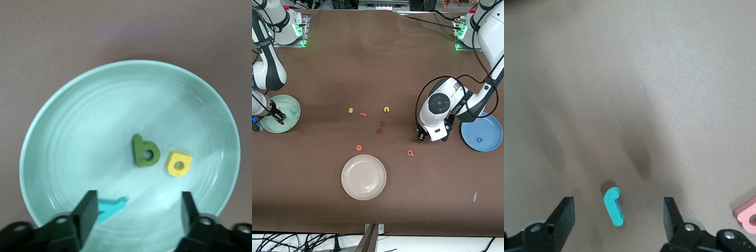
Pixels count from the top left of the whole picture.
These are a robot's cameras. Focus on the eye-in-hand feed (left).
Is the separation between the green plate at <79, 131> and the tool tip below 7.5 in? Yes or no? yes
